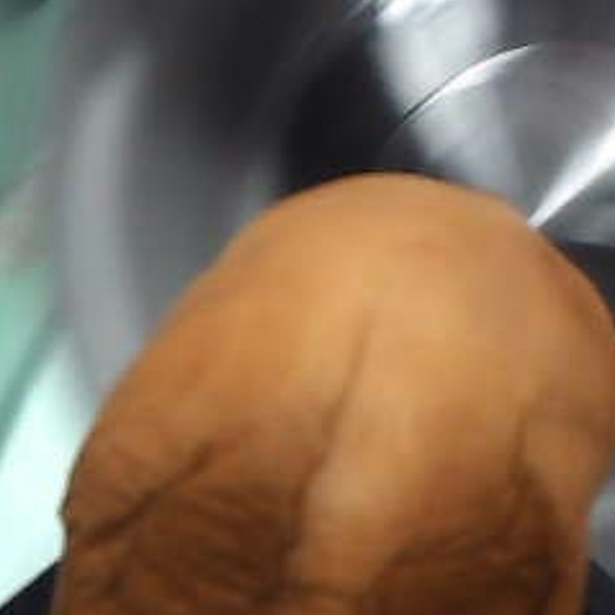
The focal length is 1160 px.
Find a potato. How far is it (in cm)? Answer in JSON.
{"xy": [335, 567], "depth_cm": 8.3}
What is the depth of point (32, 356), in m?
0.26
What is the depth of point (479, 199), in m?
0.10
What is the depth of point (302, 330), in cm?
9.2
